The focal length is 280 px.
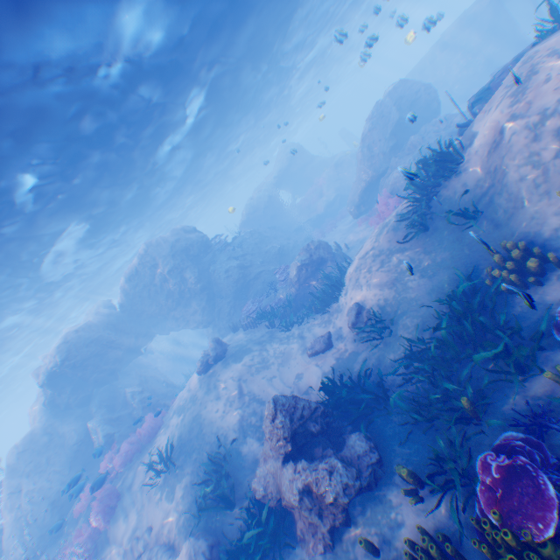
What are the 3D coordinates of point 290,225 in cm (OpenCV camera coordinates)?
(107, -584, 2989)

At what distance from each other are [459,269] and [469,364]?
290cm

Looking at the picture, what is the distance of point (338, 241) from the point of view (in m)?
22.2

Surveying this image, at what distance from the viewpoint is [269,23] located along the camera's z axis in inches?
598

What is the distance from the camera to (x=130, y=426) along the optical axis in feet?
49.4

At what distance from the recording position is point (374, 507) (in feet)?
18.7

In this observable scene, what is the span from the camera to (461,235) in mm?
8211

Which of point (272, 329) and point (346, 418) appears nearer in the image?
point (346, 418)

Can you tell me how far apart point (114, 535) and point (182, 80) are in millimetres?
19074

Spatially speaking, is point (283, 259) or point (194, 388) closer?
point (194, 388)

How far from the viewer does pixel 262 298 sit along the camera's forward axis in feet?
57.6

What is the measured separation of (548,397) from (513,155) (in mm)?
5622

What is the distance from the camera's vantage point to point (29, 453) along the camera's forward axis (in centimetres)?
1442

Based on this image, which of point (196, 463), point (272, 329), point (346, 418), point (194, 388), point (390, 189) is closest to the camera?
point (346, 418)

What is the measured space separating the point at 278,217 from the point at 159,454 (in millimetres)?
24323

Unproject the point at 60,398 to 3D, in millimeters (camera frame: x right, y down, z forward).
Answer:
(-12660, 6848, 16172)

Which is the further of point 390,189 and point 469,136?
point 390,189

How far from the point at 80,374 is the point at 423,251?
18905mm

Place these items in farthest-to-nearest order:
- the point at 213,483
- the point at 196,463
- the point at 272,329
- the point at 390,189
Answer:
the point at 390,189, the point at 272,329, the point at 196,463, the point at 213,483

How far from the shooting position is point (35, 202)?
39.0ft

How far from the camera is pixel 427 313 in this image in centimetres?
799

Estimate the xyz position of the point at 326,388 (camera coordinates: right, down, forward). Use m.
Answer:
(1.38, 3.20, 8.23)

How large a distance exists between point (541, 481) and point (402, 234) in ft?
25.6
